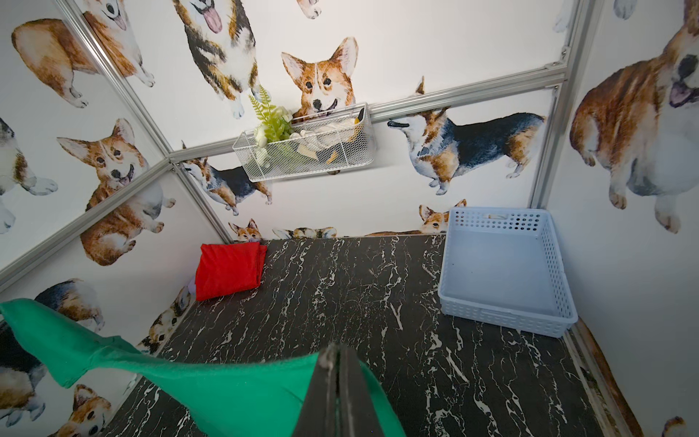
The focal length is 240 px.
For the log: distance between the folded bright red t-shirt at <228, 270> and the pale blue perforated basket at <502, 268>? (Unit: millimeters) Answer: 908
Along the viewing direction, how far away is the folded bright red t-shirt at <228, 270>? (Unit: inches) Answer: 36.6
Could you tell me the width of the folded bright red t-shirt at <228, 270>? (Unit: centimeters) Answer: 26.0
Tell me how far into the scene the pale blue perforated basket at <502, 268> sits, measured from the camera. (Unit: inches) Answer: 26.5
